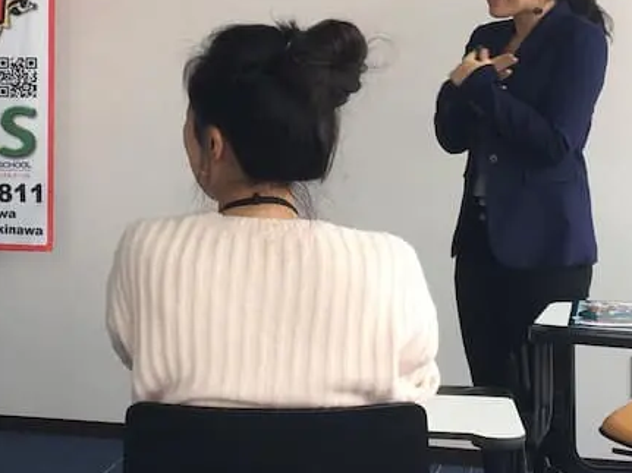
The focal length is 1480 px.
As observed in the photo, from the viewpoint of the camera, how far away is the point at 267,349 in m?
1.93

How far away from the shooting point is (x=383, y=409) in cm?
188

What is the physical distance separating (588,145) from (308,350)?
2573 millimetres

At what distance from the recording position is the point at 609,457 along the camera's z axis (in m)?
4.55

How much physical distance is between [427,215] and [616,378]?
2.36 ft

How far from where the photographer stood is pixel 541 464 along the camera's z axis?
3.38 m

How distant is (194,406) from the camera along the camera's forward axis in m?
1.87

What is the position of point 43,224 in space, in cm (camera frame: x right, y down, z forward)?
(-82, -3, 443)

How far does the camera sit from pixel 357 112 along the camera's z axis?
447cm

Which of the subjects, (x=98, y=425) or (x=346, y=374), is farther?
(x=98, y=425)

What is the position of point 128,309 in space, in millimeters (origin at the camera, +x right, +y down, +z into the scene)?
(-254, 100, 2004)

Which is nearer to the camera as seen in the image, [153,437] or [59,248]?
[153,437]

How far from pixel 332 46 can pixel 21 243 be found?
2.66 m

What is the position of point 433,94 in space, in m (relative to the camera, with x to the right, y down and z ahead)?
(0.34, -0.42, 4.40)

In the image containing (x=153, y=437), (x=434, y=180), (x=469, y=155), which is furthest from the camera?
(x=434, y=180)

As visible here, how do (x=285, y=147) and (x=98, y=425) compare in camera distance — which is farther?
(x=98, y=425)

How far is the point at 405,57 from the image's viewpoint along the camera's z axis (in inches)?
174

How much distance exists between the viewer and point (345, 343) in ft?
6.37

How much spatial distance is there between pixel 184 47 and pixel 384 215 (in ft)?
2.67

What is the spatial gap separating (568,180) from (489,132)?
21 centimetres

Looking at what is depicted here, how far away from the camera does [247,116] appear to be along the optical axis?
1.97 metres

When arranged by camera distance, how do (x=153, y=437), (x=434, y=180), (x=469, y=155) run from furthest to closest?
(x=434, y=180), (x=469, y=155), (x=153, y=437)

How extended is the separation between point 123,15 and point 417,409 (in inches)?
115
